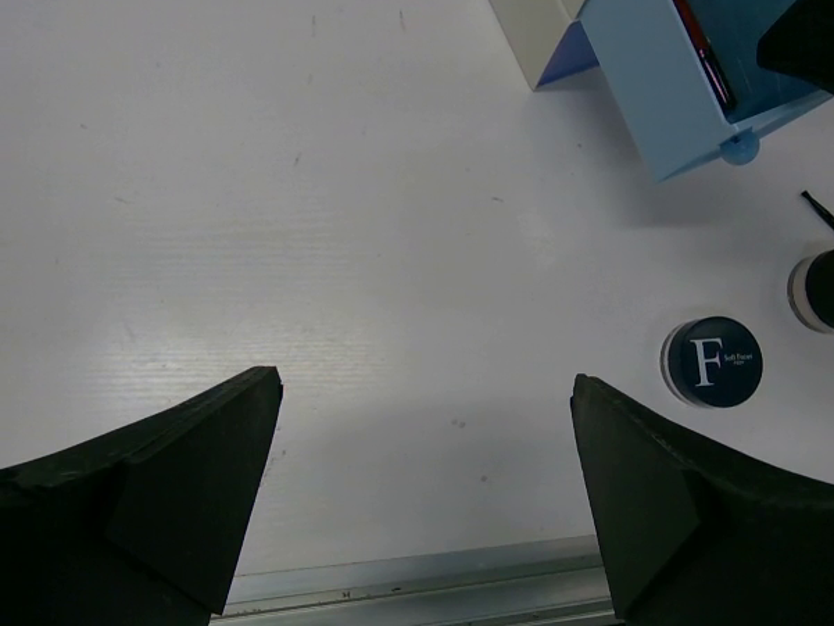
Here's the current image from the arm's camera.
What is the remaining forward travel for the fingers to reach the compact at pixel [711, 358]?

Close to 13.8 cm.

does the gripper need to shift left to line up with the compact at pixel [711, 358]

No.

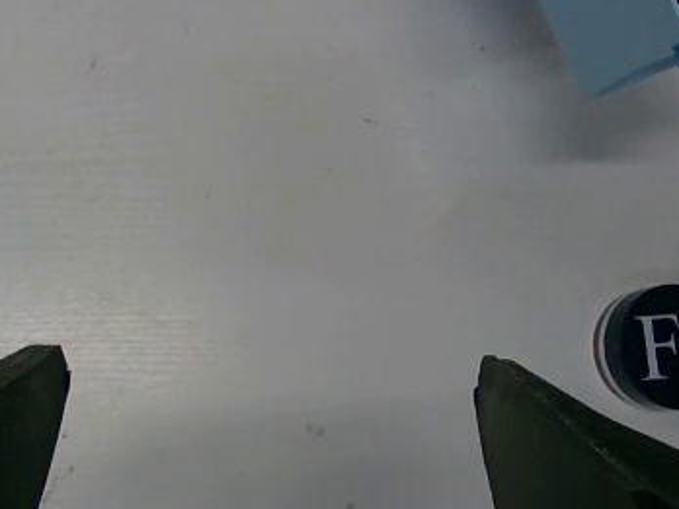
What is the remaining forward travel for the fingers to reach the compact at pixel [668, 355]?

Close to 13.3 cm.

does the gripper need to shift left to line up with the compact at pixel [668, 355]

No.

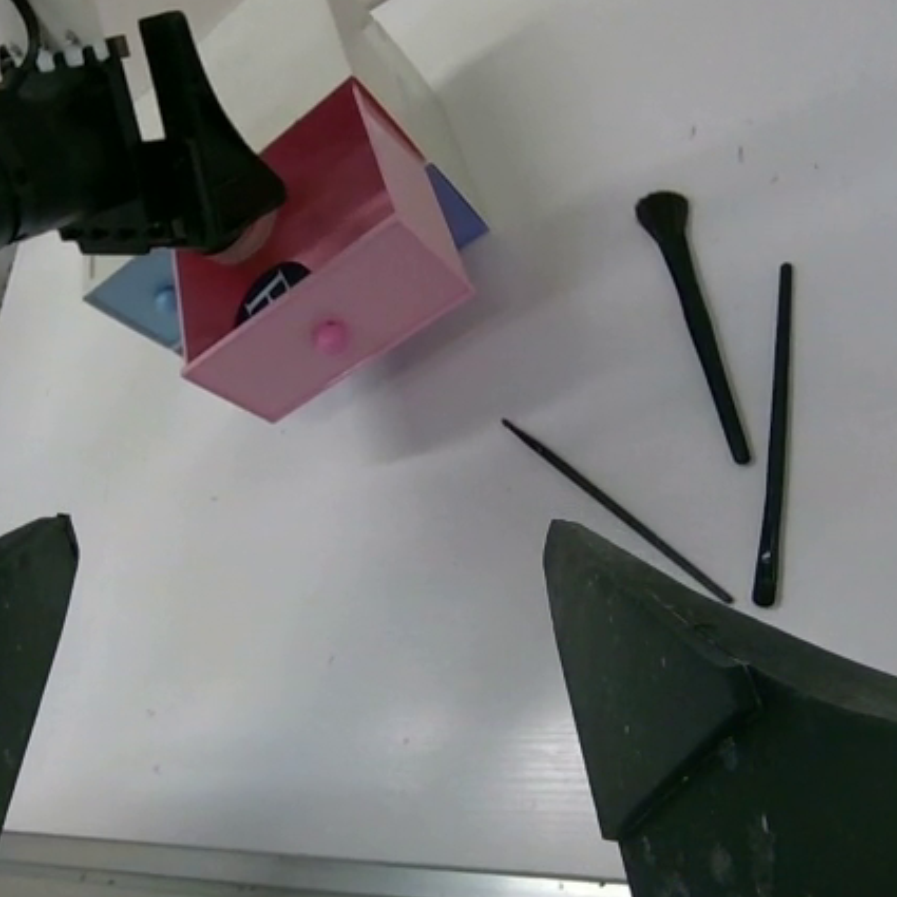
What is the remaining forward travel for the fingers to reach the pink knob?

Close to 23.6 cm.

